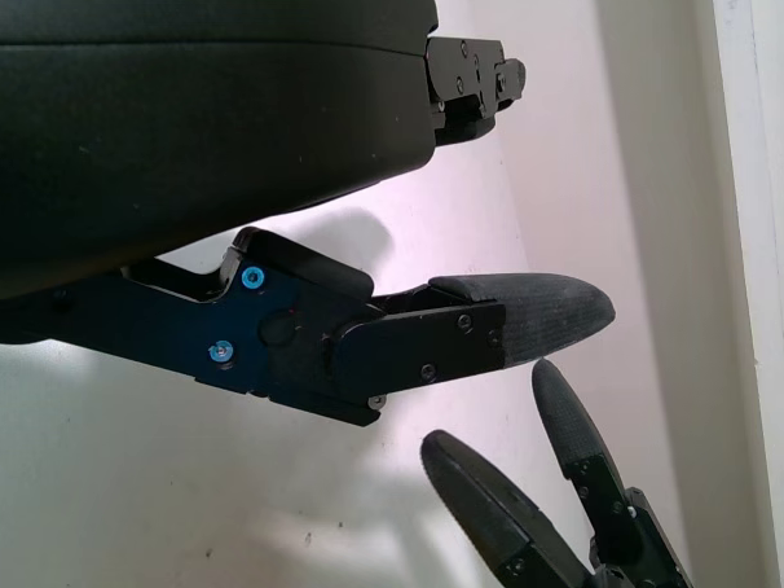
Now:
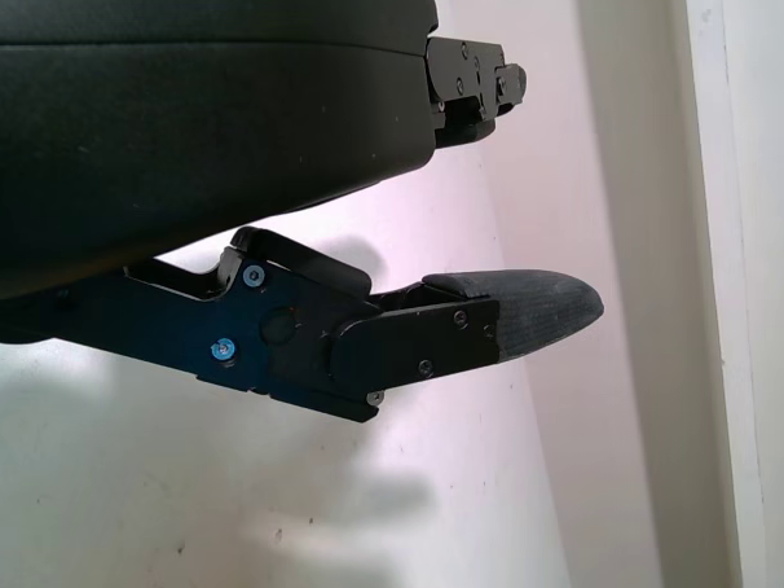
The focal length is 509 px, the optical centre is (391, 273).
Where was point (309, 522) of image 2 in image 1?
[339, 526]
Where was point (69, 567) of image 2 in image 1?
[96, 568]
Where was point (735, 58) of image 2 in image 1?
[763, 48]
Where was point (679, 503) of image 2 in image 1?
[711, 510]
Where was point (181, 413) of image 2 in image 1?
[208, 410]
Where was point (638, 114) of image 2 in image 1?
[662, 108]
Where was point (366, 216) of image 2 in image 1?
[389, 213]
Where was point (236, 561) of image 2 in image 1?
[264, 565]
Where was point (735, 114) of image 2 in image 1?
[764, 105]
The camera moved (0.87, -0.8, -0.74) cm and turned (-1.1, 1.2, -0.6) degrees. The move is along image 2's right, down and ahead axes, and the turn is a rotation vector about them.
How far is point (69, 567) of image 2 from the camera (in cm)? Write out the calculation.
Match in image 1: (96, 568)
Lens distortion: small
Without the rotation = (96, 568) rotated by (1.1, -1.2, 0.6) degrees = (82, 556)
Shift in x = 82 - 69 = 13 px
Pixels from centre = 82 - 391 = -309 px
Depth = (focal length * move right - pixels from centre * move ahead) / shift = (509 * 0.87 - (-309) * (-0.74)) / 13 = (442.83 - 228.66) / 13 = 214.17 / 13 = 16.5 cm
